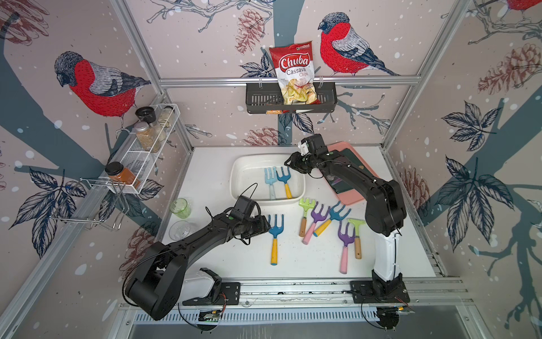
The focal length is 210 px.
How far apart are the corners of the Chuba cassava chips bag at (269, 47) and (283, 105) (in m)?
0.233
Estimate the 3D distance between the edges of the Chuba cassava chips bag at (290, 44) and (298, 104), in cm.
24.1
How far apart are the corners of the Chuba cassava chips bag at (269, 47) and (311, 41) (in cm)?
18.1
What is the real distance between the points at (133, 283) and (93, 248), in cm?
34.0
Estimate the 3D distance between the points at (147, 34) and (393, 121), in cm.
123.3
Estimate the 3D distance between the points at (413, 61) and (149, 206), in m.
1.330
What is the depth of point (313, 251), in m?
0.846
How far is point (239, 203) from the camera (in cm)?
69.8
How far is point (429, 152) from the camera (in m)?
0.920
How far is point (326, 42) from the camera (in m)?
0.860
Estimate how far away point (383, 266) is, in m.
0.626
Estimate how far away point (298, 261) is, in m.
0.824
